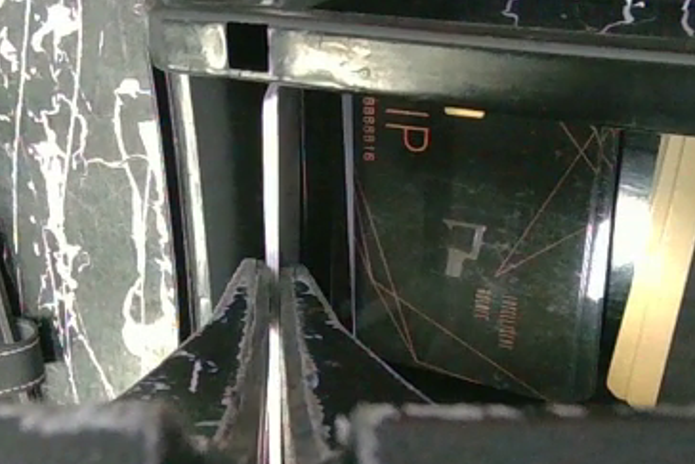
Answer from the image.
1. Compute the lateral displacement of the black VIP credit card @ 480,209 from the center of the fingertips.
4.6 cm right or so.
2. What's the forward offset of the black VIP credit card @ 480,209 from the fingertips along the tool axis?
Still 2.5 cm.
